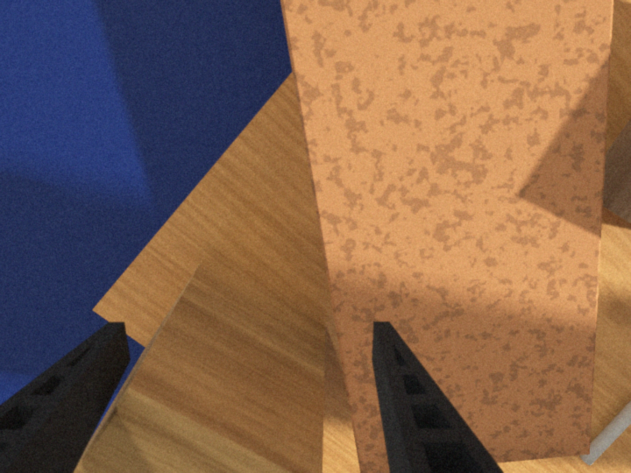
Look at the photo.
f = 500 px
In this image, the depth of the block at (219,387) is roughly 12.2 centimetres.
Along the optical axis, the point at (146,97) is offset behind the point at (505,137) by 2.6 centimetres.
For the point at (172,339) versus the point at (606,291), closer to the camera is the point at (172,339).
Of the point at (88,144) and the point at (385,40), the one nearer the lens is the point at (385,40).
Along the camera's viewing axis, the box at (462,202) is 13.3 centimetres out.
Measured in 3D, the distance from the box at (462,202) to the point at (606,291) is 7.7 centimetres.
The image puts the point at (554,189) at a depth of 13.1 centimetres.
